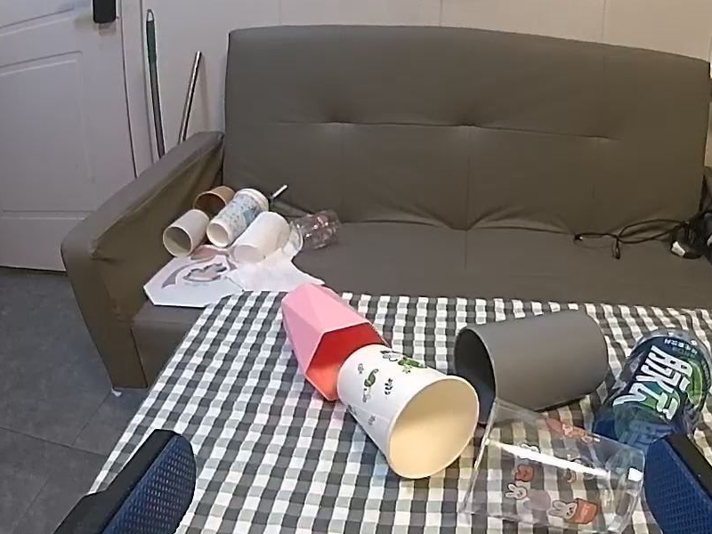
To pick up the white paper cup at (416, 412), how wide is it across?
6.1 centimeters
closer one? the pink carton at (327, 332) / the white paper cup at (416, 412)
the white paper cup
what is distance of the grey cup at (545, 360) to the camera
36.4 centimeters
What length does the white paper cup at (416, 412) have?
9.4 centimeters
